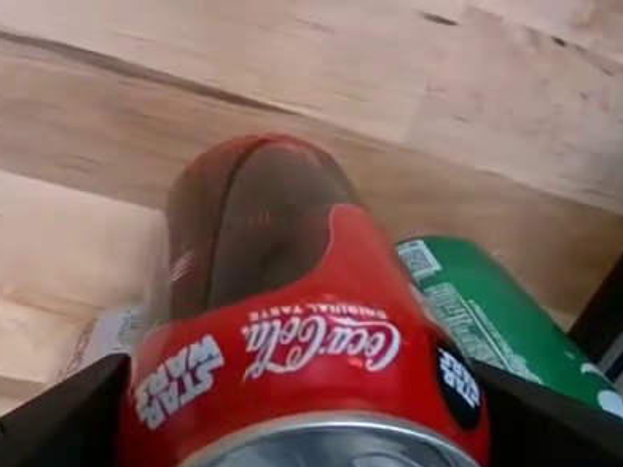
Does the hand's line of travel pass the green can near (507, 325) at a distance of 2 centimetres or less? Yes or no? no
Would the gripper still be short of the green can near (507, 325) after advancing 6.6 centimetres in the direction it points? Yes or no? no
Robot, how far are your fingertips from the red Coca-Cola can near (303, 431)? 1.7 inches
